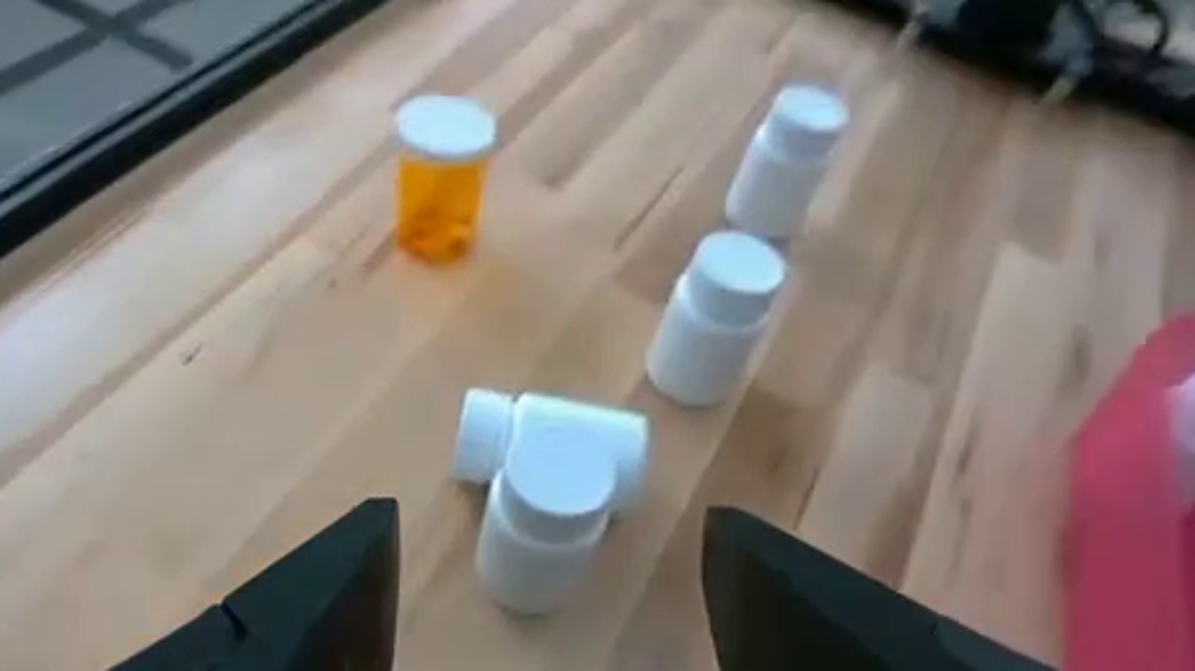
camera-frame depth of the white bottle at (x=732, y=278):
13 inches
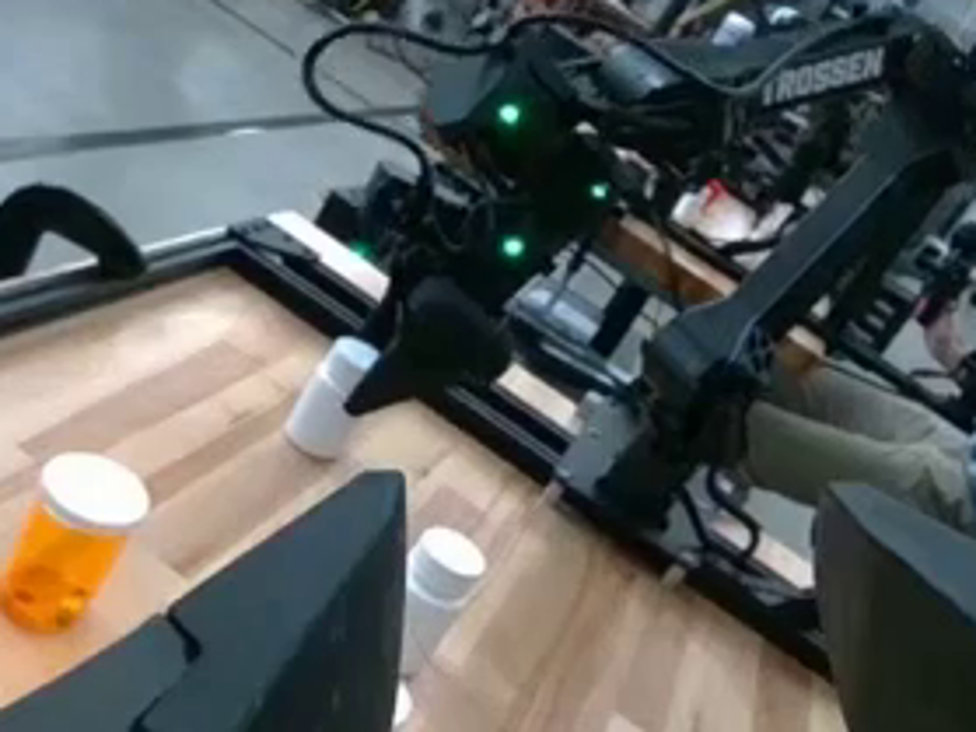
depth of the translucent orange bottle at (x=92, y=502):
18 inches
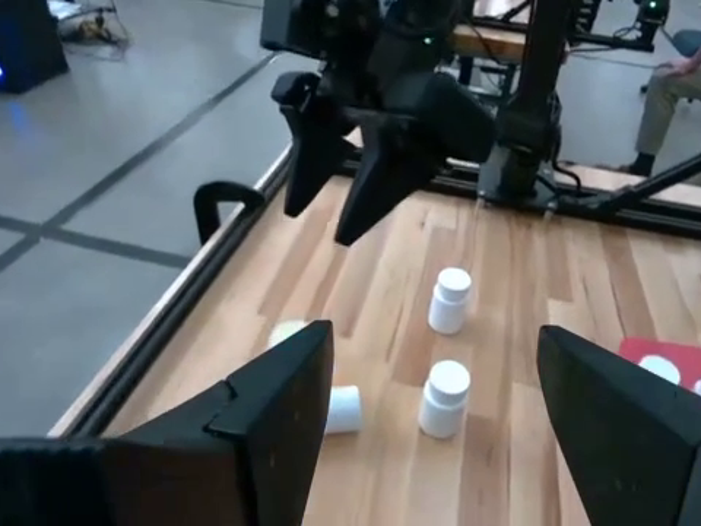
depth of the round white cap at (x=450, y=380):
16 inches
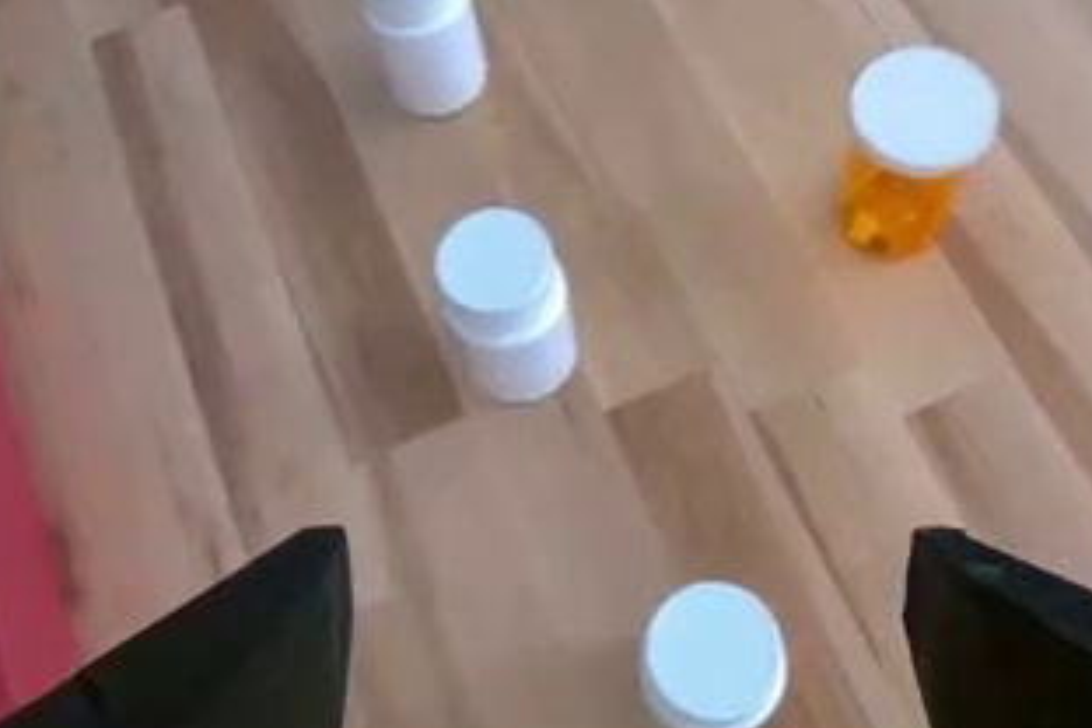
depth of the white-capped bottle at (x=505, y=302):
13 inches
